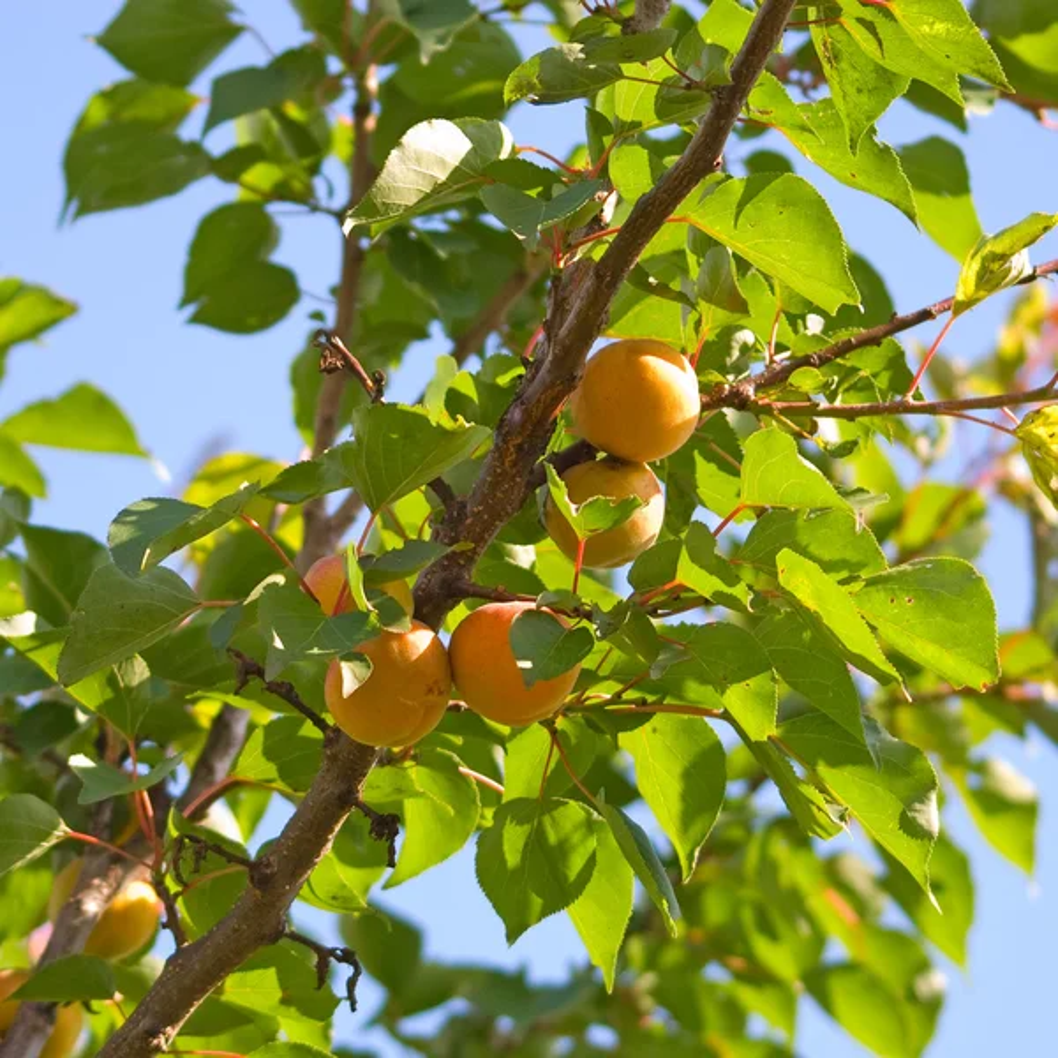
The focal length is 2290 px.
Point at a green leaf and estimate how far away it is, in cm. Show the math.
Pixel: (875, 785)
Edge pixels: (804, 715), (931, 843)
Size in pixels = √((931 - 804)² + (843 - 715)²) = 180 px
Physical size ≈ 6.2 cm
Distance from the camera = focal length · physical size / size in pixels = 2290 · 6.2 / 180 = 78.9 cm
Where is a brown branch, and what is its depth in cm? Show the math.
Pixel: (274, 688)
Edge pixels: (228, 651), (328, 727)
Size in pixels = √((328 - 228)² + (727 - 651)²) = 126 px
Physical size ≈ 4.4 cm
Distance from the camera = focal length · physical size / size in pixels = 2290 · 4.4 / 126 = 80.0 cm
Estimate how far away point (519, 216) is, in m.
0.73
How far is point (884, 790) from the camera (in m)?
0.78
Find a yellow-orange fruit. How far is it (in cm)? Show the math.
Pixel: (501, 669)
Edge pixels: (462, 619), (540, 718)
Size in pixels = √((540 - 462)² + (718 - 619)²) = 126 px
Physical size ≈ 4.1 cm
Distance from the camera = focal length · physical size / size in pixels = 2290 · 4.1 / 126 = 74.5 cm
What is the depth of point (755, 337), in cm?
85.8
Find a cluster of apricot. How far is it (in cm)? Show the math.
Pixel: (482, 651)
Edge pixels: (365, 743), (690, 365)
Size in pixels = √((690 - 365)² + (743 - 365)²) = 499 px
Physical size ≈ 16.6 cm
Distance from the camera = focal length · physical size / size in pixels = 2290 · 16.6 / 499 = 76.2 cm
